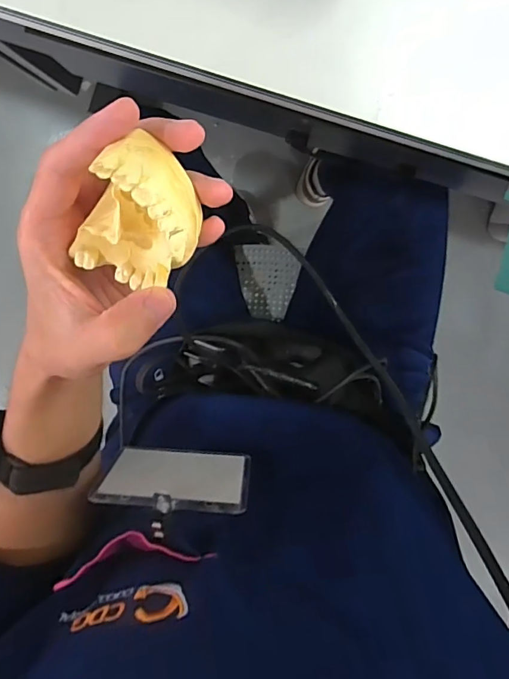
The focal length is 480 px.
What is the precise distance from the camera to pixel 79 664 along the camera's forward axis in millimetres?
254

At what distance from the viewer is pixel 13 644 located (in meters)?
0.276

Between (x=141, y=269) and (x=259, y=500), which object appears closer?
(x=141, y=269)

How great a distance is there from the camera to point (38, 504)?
0.383 meters

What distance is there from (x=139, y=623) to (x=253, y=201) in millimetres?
994

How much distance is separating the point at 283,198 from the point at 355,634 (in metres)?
0.973

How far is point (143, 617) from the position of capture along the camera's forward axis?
0.271 meters

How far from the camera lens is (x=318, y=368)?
531 mm

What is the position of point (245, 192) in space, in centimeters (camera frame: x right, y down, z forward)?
(-2.2, -37.9, 112.9)

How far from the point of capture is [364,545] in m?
0.306

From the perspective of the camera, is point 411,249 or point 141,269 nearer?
point 141,269

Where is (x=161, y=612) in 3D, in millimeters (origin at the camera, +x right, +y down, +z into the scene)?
(-46, 125, 272)

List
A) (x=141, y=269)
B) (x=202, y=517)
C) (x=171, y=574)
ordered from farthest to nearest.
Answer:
(x=202, y=517) > (x=171, y=574) > (x=141, y=269)

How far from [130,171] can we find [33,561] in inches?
12.29

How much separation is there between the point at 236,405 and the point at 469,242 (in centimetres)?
41.0

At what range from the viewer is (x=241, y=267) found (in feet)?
2.295

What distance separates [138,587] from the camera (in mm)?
290

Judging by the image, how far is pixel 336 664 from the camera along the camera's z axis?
0.831 feet

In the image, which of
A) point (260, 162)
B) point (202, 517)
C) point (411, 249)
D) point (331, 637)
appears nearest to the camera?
point (331, 637)

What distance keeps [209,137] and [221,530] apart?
99.9 centimetres

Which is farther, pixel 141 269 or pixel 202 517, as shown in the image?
pixel 202 517

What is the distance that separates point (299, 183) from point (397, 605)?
94.6 cm

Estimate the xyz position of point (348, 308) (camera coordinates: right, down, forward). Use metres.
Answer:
(0.118, -0.050, 0.611)
